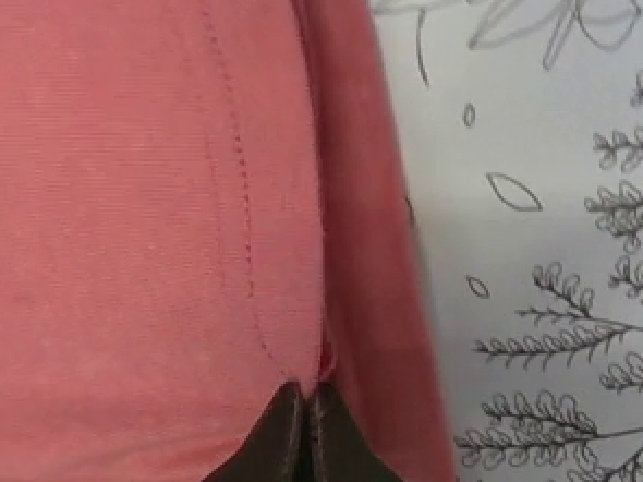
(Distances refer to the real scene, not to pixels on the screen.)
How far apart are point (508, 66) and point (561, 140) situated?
15 millimetres

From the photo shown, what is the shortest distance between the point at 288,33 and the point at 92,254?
0.185ft

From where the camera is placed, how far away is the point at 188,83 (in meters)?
0.153

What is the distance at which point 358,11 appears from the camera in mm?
145

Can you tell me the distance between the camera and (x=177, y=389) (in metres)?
0.163

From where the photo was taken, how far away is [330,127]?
0.485ft

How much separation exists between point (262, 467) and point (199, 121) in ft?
0.237

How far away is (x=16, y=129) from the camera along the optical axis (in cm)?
16.5

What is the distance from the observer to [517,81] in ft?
0.463

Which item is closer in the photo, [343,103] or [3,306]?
[343,103]

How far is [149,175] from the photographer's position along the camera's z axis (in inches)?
6.22

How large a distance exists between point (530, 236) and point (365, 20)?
0.149ft

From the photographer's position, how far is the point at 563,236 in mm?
143

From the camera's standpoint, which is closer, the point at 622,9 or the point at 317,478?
the point at 317,478

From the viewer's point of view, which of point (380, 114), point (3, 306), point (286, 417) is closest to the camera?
point (286, 417)

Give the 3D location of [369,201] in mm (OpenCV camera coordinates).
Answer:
(8, -7, 148)

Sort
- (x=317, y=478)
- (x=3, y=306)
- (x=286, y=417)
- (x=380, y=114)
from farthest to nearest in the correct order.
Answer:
(x=3, y=306) > (x=380, y=114) > (x=286, y=417) > (x=317, y=478)

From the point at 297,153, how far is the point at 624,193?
5.4cm

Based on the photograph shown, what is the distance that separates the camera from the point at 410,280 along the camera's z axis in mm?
150

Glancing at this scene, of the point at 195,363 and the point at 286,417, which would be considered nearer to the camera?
the point at 286,417

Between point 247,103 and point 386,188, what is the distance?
0.028 m

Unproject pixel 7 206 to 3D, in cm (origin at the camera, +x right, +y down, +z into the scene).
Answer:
(-6.2, -0.7, 16.8)

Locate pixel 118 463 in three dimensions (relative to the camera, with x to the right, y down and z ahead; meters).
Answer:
(-0.041, 0.045, 0.171)
